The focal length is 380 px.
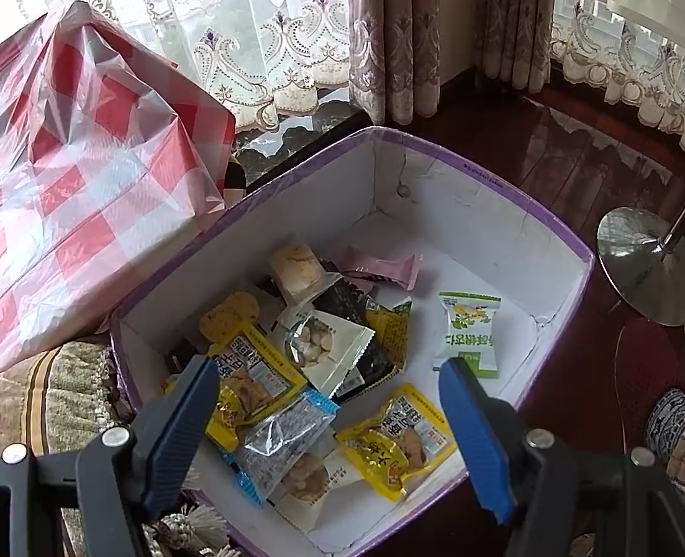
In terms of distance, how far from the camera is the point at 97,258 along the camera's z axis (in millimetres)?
252

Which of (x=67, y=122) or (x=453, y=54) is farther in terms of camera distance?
(x=453, y=54)

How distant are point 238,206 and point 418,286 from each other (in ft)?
0.622

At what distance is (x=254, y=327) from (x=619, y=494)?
0.285 m

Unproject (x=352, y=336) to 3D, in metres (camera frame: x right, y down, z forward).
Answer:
(0.008, 0.046, 0.303)

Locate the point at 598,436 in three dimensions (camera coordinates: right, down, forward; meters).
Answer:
(0.569, 0.355, 0.656)

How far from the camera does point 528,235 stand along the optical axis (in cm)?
29.9

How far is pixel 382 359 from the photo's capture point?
1.005 ft

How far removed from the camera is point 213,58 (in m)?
0.870

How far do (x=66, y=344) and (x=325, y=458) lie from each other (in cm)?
21.2

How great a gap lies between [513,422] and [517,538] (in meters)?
0.034

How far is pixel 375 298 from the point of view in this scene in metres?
0.368

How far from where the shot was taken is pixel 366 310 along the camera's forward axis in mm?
345

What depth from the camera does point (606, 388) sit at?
71.6 cm

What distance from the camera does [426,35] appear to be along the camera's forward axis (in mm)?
932

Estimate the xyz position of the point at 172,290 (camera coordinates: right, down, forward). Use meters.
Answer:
(-0.140, 0.010, 0.294)

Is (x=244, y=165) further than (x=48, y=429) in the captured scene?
Yes

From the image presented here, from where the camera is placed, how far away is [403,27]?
883 millimetres

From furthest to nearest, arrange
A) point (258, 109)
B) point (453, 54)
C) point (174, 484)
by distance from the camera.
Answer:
point (453, 54) > point (258, 109) > point (174, 484)

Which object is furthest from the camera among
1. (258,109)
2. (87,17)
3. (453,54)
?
(453,54)

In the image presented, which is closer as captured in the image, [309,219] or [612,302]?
[309,219]

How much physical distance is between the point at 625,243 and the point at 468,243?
906 mm

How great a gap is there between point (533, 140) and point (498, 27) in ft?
1.574
